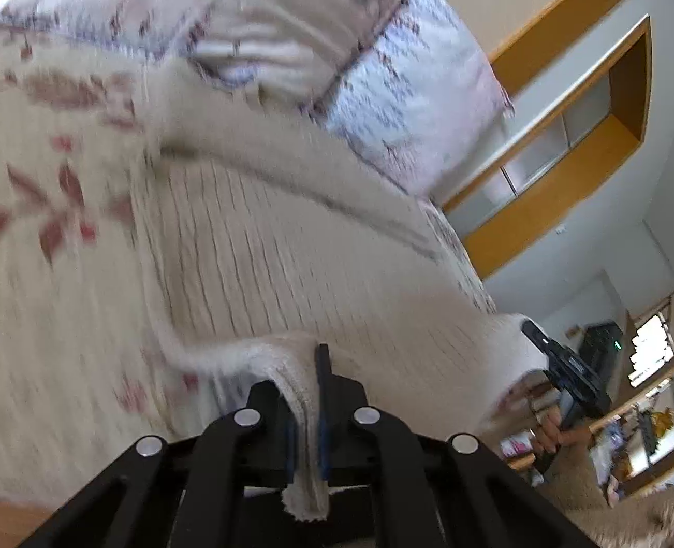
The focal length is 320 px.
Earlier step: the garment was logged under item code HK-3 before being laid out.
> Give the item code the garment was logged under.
The garment was logged under item code HK-3.
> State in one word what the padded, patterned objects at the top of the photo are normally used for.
Resting
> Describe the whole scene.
A cream ribbed garment lies spread on a surface covered with floral fabric, with patterned pillows behind it. A black gripper at the bottom is at one edge of the garment, while another black gripping device held by a hand is at its right side. The view is tilted, with pale walls, wood-framed openings and a cluttered area in the background.
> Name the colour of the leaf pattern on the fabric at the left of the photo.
Dull red
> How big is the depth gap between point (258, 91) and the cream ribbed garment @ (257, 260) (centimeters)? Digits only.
15.9
